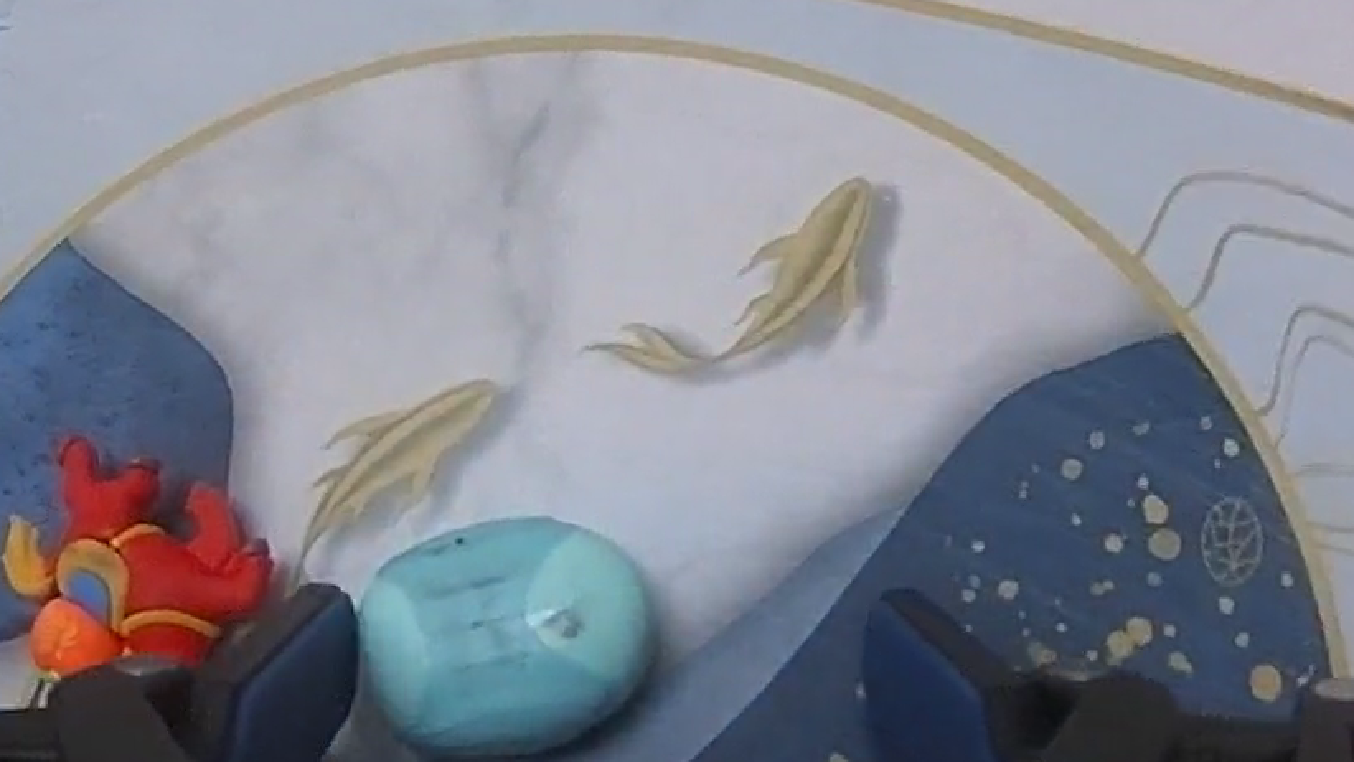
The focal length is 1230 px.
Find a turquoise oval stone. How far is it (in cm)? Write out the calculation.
Pixel: (498, 640)
Opposite edges: (484, 525), (529, 753)
Apparent size = √((529 − 484)² + (753 − 525)²) = 232 px
Physical size ≈ 3.1 cm
Distance = focal length × physical size ÷ apparent size = 1230 × 3.1 ÷ 232 = 16.4 cm
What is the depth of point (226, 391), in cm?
19.5
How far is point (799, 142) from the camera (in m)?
0.205
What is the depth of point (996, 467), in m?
0.178
